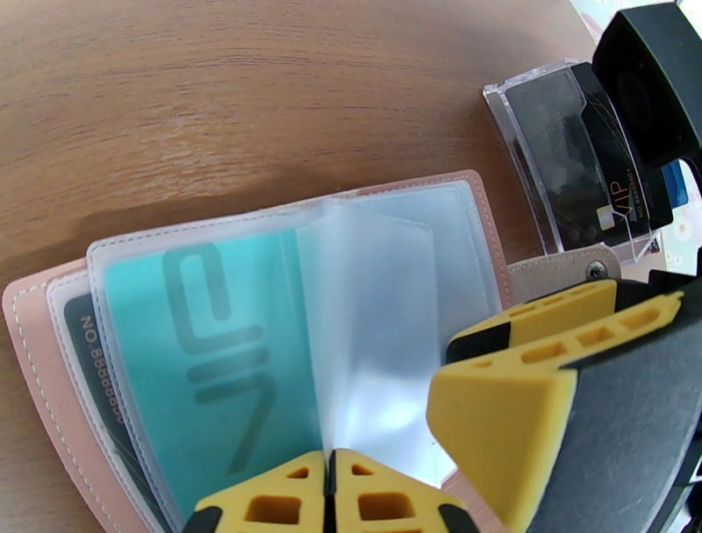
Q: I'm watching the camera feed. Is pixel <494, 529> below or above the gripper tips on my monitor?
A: below
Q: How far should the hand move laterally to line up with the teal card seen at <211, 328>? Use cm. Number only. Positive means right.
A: -2.9
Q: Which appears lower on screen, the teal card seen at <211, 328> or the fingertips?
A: the fingertips
